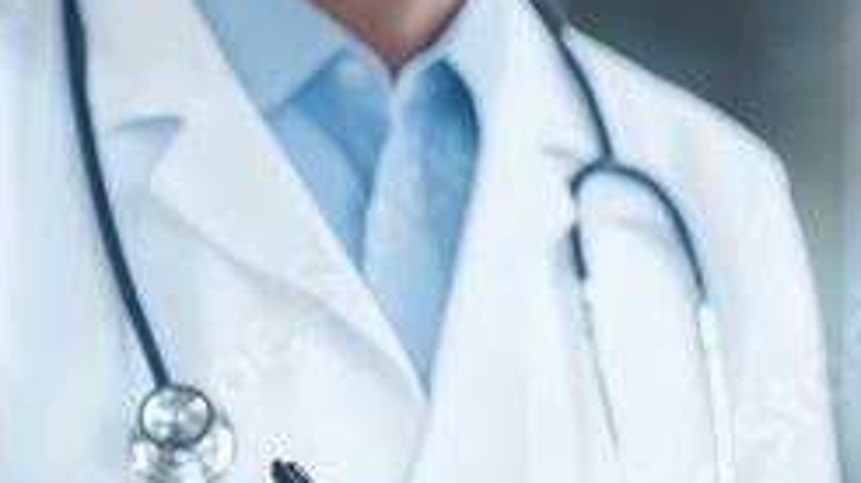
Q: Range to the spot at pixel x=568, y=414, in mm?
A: 1148 mm
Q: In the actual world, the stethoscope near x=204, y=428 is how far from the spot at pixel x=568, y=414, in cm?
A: 15.1 cm
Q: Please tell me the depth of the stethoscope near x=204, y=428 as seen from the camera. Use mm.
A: 1054 mm
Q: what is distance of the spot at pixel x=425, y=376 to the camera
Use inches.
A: 44.3 in
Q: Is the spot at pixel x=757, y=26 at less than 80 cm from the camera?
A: No
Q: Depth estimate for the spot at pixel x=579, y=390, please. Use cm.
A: 115.4 cm
